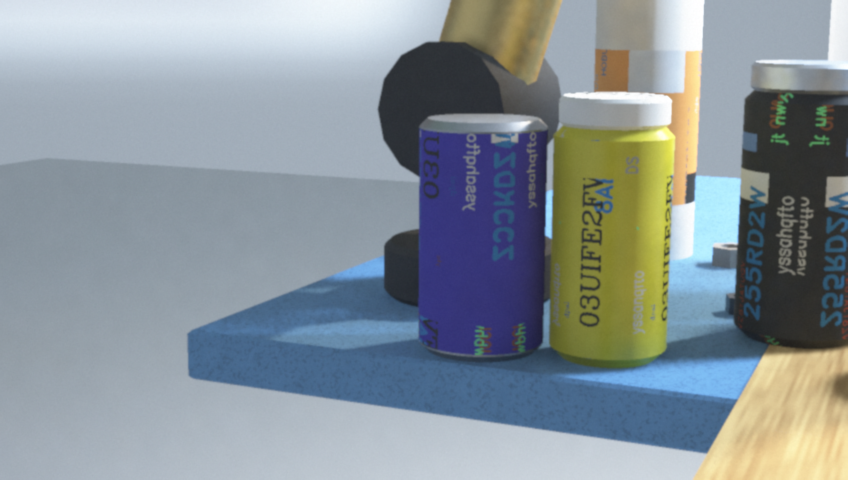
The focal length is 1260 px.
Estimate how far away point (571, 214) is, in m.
0.624
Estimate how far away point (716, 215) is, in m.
1.115
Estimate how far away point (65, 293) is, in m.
3.506
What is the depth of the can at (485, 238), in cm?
64.5
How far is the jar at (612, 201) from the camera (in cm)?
62.5
